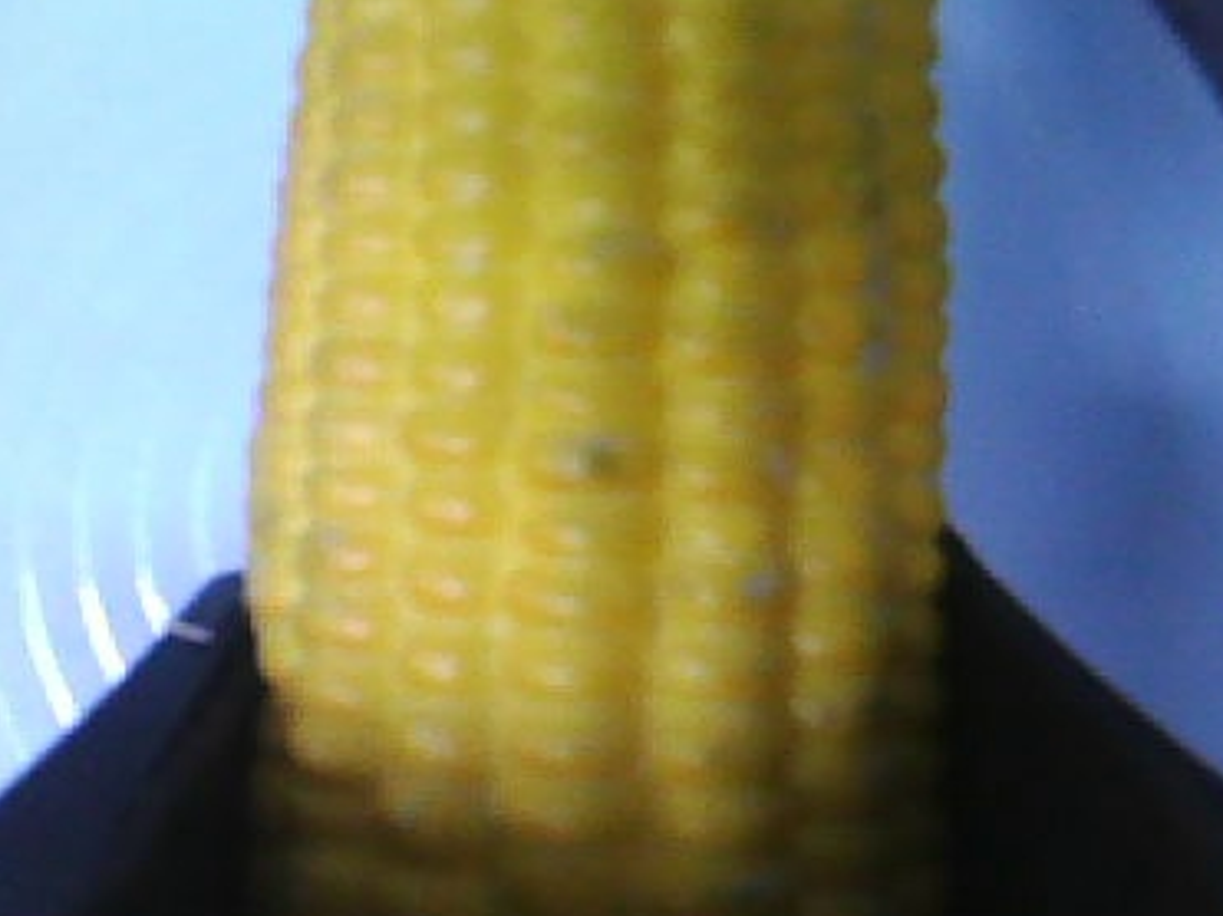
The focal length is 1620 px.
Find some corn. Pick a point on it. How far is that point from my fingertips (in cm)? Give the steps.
Where the fingertips would meet: at (604, 687), depth ≈ 11.7 cm
Corn: at (598, 453), depth ≈ 8.9 cm
Ahead = object depth − fingertip depth = 8.9 − 11.7 = -2.8 cm
Right of the fingertips ≈ -0.1 cm
Down from the fingertips ≈ -2.0 cm
Distance = √(ahead² + right² + down²) = √((-2.8)² + (-0.1)² + (-2.0)²) = 3.4 cm
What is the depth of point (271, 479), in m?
0.100
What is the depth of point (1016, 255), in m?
0.165
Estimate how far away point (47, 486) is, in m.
0.182
